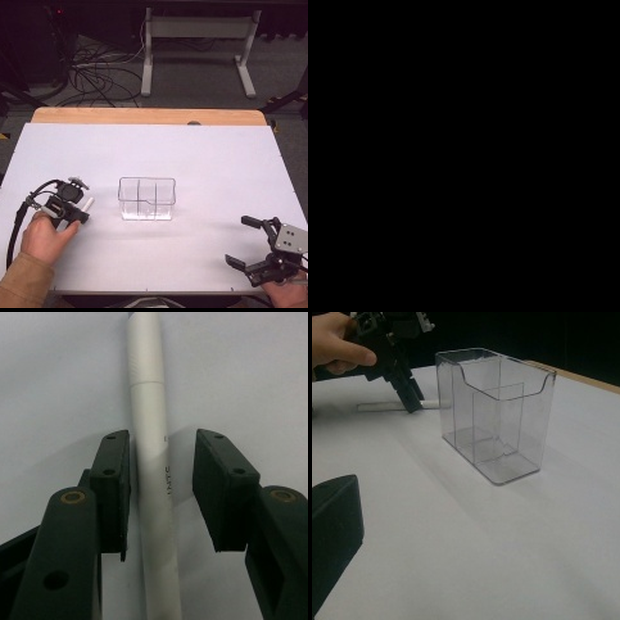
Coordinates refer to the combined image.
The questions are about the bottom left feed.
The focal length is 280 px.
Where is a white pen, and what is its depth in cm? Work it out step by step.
Location: (148, 440)
Endpoints: (137, 467), (167, 465)
Size in the image = sqrt((167 - 137)^2 + (467 - 465)^2) = 30 px
Real size ≈ 1.1 cm
Distance = focal length * real size / size in the image = 280 * 1.1 / 30 = 10.3 cm
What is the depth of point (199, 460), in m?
0.097
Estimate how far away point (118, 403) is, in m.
0.114
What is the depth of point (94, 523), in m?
0.064
